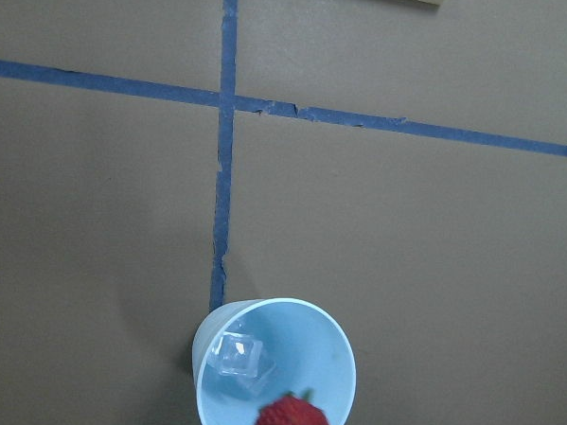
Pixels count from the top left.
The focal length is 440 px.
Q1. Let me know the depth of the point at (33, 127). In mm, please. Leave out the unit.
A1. 248

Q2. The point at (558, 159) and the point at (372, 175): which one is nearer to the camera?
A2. point at (372, 175)

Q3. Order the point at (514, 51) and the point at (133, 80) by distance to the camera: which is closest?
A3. point at (133, 80)

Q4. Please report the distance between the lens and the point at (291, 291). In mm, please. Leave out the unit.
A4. 292

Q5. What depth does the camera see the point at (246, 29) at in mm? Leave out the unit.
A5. 297

